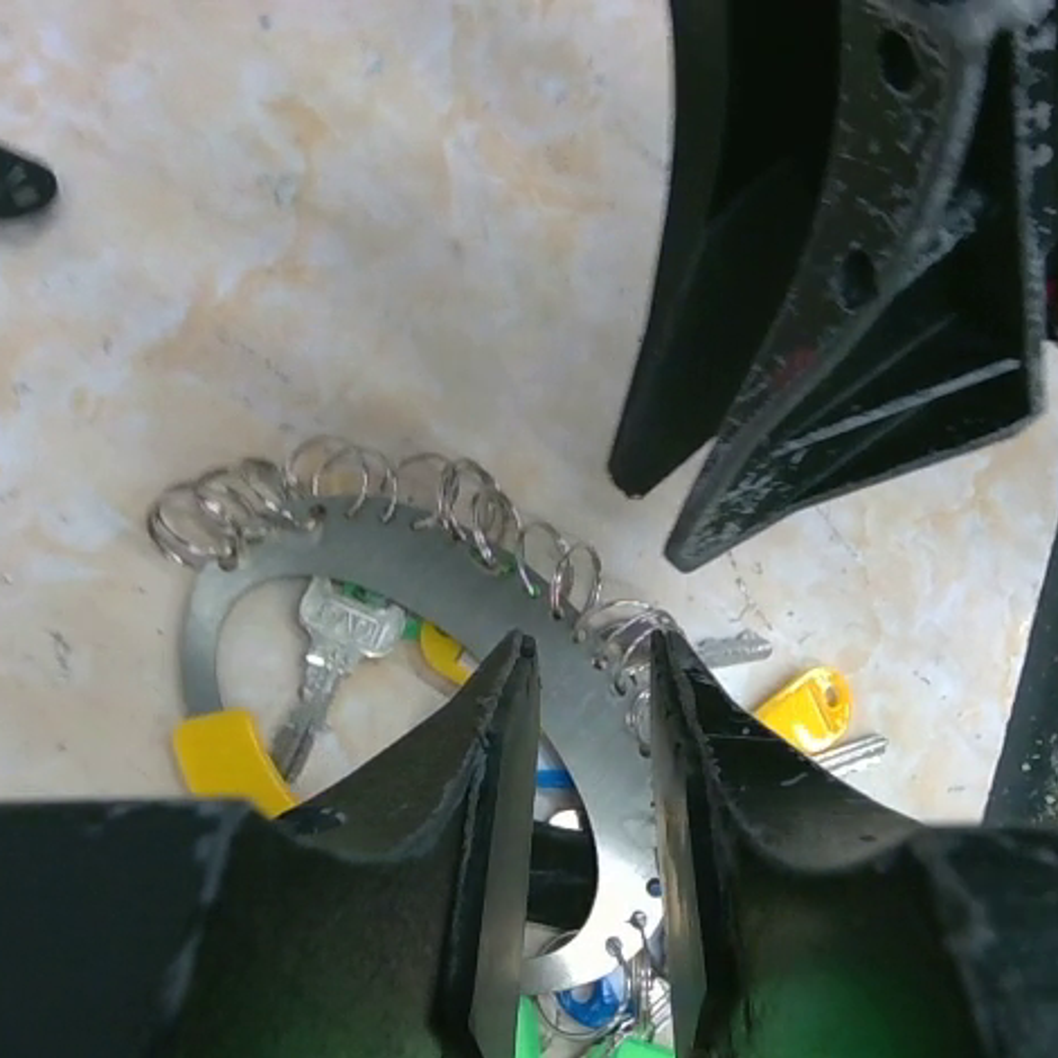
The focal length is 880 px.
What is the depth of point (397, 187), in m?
0.261
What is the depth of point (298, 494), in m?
0.219
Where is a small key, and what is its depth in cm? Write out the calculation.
Position in the image: (350, 631)
Edges: (288, 781), (357, 602)
Apparent span = √((357 - 288)² + (781 - 602)²) = 192 px
Physical span ≈ 4.4 cm
Distance from the camera = focal length × physical span / apparent span = 880 × 4.4 / 192 = 20.2 cm
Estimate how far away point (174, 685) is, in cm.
19.6
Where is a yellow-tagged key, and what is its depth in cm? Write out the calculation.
Position in the image: (811, 710)
Edges: (791, 685), (833, 741)
Apparent span = √((833 - 791)² + (741 - 685)²) = 70 px
Physical span ≈ 1.9 cm
Distance from the camera = focal length × physical span / apparent span = 880 × 1.9 / 70 = 23.9 cm
